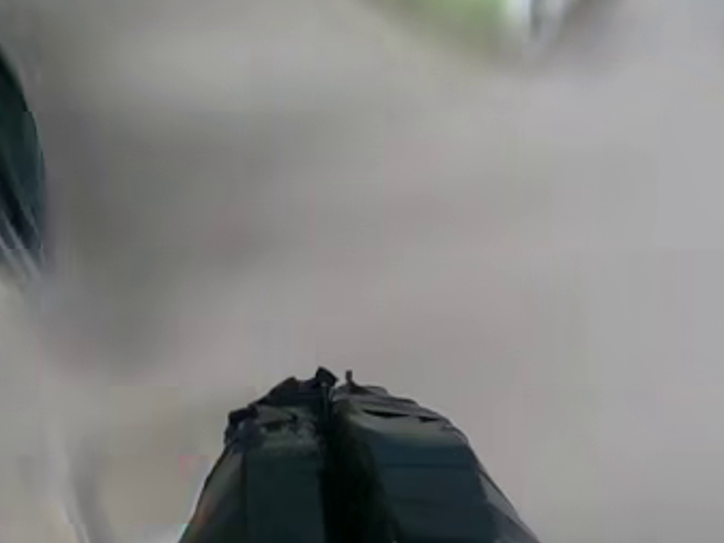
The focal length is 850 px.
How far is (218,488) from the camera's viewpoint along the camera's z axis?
0.244 ft

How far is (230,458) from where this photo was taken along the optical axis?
7.8cm

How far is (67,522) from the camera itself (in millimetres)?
159

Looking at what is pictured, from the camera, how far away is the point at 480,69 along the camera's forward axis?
269mm

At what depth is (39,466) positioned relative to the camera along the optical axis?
16.4 cm

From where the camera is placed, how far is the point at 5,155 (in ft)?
0.56

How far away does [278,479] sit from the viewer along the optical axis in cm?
7.0

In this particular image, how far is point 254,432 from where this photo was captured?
0.08m

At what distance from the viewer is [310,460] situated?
74 mm
